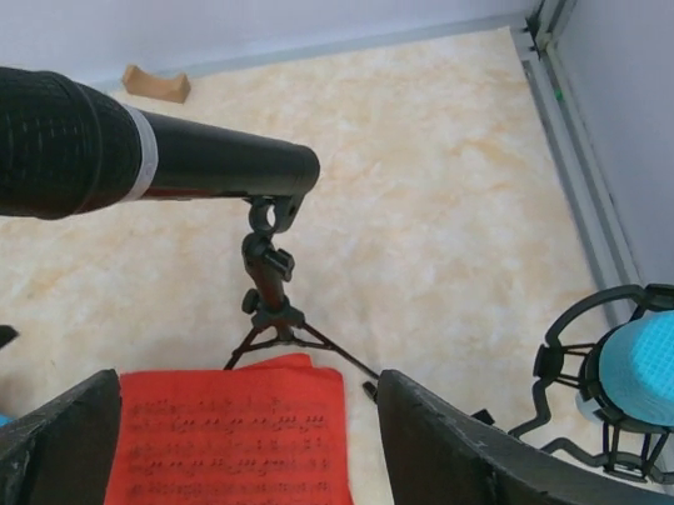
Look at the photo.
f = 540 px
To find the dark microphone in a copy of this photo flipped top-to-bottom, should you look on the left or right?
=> left
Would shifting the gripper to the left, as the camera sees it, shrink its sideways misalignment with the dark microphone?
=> yes
